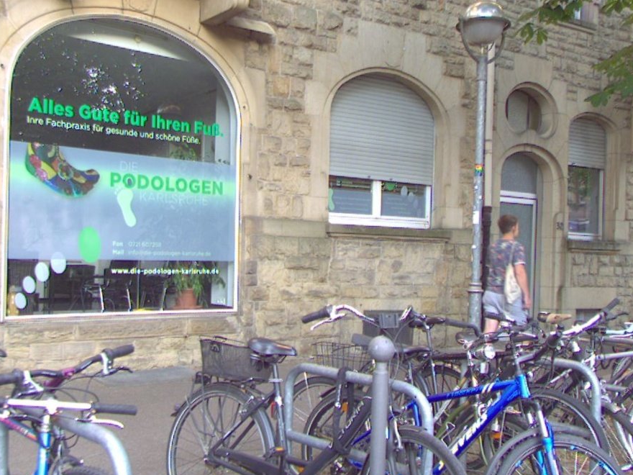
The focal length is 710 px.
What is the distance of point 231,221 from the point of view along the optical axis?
8.47m

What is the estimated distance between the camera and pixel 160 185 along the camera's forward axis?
7.81 metres

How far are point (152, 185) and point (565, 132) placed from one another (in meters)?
7.15

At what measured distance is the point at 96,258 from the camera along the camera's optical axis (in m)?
7.31

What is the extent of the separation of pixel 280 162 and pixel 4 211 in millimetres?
3452

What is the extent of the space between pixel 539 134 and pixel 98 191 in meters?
7.26

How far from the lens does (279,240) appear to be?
8.81 m

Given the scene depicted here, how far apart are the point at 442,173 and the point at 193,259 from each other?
4076 mm

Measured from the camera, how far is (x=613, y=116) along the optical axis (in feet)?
41.5

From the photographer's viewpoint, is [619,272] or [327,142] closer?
[327,142]

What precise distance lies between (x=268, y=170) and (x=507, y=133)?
4.29 meters

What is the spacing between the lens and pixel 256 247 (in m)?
8.56

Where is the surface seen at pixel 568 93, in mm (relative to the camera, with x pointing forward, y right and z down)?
(11975, 3983, -2199)

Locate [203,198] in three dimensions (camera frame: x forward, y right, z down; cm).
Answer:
(820, -131, -44)

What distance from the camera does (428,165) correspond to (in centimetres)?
1059

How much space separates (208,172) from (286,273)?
1597 mm

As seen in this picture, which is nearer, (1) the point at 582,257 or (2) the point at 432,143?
(2) the point at 432,143

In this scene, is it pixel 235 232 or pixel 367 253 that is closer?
pixel 235 232

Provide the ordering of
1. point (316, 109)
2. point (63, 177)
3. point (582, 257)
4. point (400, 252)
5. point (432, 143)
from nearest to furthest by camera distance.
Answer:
point (63, 177) < point (316, 109) < point (400, 252) < point (432, 143) < point (582, 257)

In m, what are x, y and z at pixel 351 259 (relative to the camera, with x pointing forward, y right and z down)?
(9.43, 0.44, 0.28)

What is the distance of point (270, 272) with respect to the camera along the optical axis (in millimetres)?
8736

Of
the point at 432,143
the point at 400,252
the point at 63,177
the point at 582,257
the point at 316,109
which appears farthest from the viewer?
the point at 582,257

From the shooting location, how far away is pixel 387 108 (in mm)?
10185
